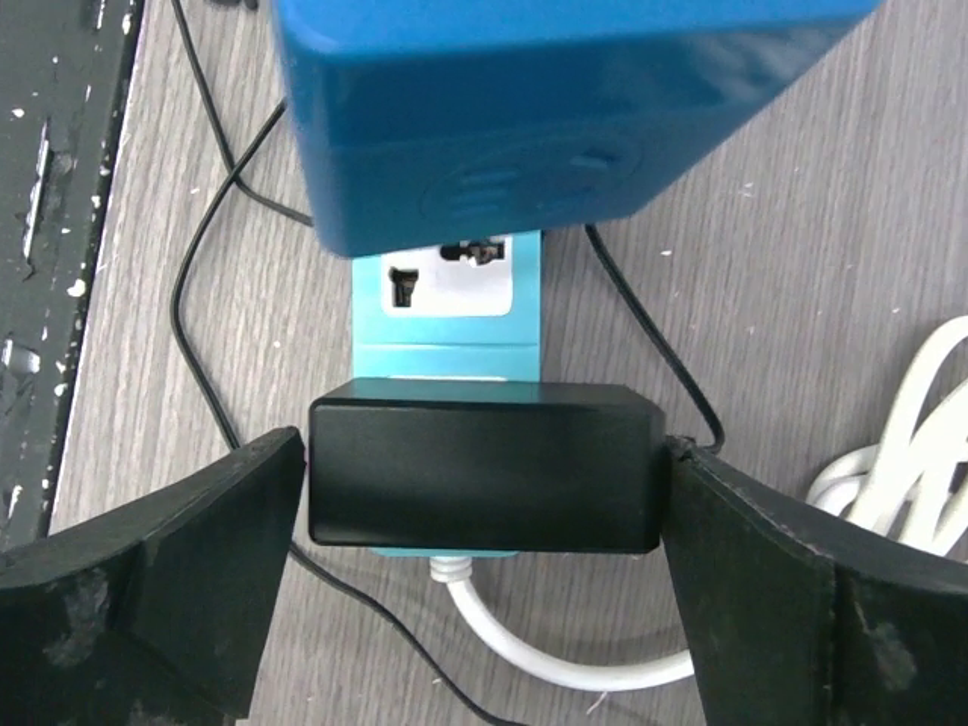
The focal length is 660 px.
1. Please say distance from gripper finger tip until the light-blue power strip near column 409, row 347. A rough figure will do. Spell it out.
Three centimetres
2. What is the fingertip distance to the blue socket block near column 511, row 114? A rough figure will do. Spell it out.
Ten centimetres
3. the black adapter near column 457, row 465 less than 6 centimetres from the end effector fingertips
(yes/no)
Yes
